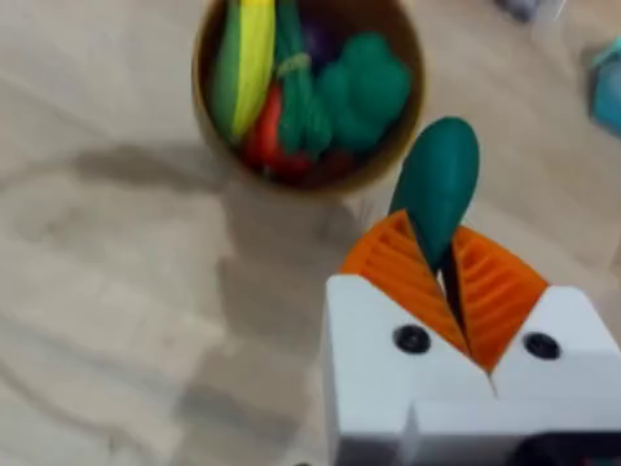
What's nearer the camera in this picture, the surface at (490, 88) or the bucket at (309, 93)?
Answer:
the bucket at (309, 93)
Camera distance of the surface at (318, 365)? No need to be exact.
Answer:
0.38 m
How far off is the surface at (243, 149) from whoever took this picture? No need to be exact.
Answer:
0.32 m
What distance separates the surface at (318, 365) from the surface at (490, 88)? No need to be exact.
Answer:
0.28 m
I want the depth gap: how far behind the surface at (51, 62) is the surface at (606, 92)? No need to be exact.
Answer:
0.11 m
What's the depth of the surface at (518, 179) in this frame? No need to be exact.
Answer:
0.43 m
